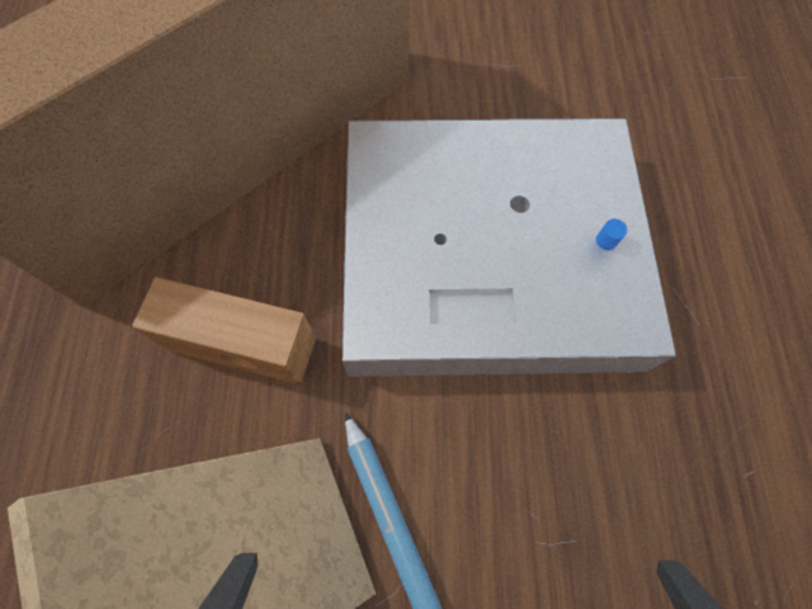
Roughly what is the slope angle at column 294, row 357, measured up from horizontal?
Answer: 89 degrees
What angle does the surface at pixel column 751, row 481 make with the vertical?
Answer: 90 degrees
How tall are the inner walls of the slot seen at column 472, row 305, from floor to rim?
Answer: 0.005 meters
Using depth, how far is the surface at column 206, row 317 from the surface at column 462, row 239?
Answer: 0.109 meters
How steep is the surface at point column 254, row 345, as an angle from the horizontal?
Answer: 0 degrees
